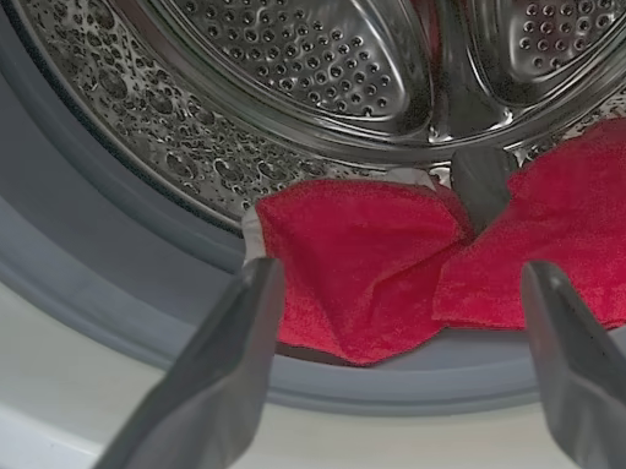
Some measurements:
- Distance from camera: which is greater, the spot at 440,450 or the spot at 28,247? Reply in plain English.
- That's the spot at 440,450.
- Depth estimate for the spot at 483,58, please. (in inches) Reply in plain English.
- It's 20.6 inches away.
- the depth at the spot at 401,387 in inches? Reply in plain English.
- I'd estimate 9.3 inches.
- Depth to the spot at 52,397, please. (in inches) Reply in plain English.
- Close to 10.2 inches.
